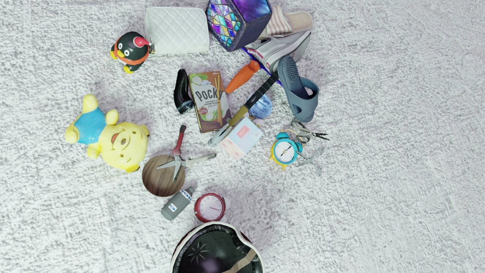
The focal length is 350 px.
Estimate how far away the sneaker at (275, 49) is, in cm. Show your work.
Edges: (254, 56), (311, 31)
Actual size across the view ≈ 21.6 cm
Apparent size = sqrt((311 - 254)^2 + (56 - 31)^2) = 62 px
Depth = focal length * actual size / apparent size = 350 * 21.6 / 62 = 121.9 cm
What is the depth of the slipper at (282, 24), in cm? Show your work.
Edges: (263, 30), (312, 26)
Actual size across the view ≈ 17.8 cm
Apparent size = sqrt((312 - 263)^2 + (30 - 26)^2) = 49 px
Depth = focal length * actual size / apparent size = 350 * 17.8 / 49 = 127.1 cm
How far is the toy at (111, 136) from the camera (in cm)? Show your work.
Edges: (76, 117), (144, 157)
Actual size across the view ≈ 21.1 cm
Apparent size = sqrt((144 - 76)^2 + (157 - 117)^2) = 79 px
Depth = focal length * actual size / apparent size = 350 * 21.1 / 79 = 93.5 cm
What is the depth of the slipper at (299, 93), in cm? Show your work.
Edges: (285, 55), (310, 120)
Actual size across the view ≈ 22.3 cm
Apparent size = sqrt((310 - 285)^2 + (120 - 55)^2) = 70 px
Depth = focal length * actual size / apparent size = 350 * 22.3 / 70 = 111.5 cm
